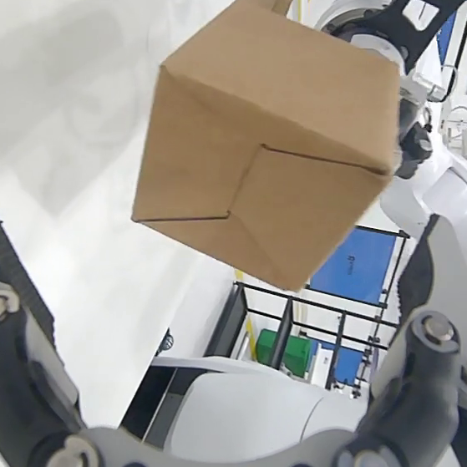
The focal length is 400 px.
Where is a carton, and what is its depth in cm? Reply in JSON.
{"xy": [263, 148], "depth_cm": 13.6}
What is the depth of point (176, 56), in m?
0.132
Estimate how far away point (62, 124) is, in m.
0.234
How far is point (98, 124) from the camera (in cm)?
26.5
